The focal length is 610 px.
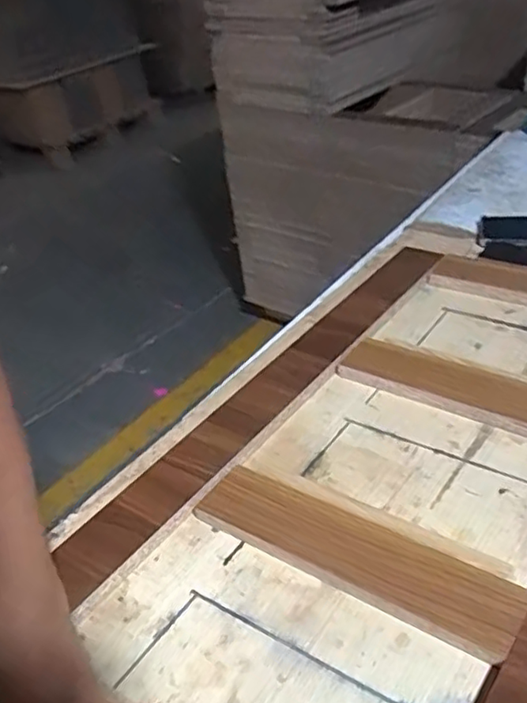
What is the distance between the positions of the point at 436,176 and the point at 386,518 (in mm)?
1317

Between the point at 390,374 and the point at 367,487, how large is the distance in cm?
15.2

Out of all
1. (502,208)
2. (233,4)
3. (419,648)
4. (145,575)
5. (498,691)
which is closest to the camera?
(498,691)

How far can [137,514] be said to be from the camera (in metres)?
0.504

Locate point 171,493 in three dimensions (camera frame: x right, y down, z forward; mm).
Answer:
(-79, 126, 520)

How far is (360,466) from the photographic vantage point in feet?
1.796

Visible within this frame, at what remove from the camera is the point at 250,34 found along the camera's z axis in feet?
5.945

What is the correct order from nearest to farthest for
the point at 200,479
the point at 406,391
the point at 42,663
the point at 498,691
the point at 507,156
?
the point at 42,663, the point at 498,691, the point at 200,479, the point at 406,391, the point at 507,156

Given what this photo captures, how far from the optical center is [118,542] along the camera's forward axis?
48.1cm

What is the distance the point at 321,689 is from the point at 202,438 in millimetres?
268

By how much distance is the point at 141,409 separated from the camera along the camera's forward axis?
206.1 cm

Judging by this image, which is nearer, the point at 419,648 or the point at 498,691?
the point at 498,691

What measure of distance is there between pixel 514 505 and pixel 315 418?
0.687 ft

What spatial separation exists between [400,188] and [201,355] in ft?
3.246

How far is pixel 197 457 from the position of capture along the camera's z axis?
0.557 metres

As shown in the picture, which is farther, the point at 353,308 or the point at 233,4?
the point at 233,4

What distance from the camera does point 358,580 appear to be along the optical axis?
424 millimetres

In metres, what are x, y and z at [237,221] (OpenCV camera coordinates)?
(-0.080, -0.402, 2.183)

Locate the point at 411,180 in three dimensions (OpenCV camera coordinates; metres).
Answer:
(0.386, -0.417, 1.687)

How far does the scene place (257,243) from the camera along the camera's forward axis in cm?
215.3

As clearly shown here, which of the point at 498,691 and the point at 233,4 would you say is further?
the point at 233,4

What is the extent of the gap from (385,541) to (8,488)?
27.1 cm

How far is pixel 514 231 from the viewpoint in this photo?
915mm
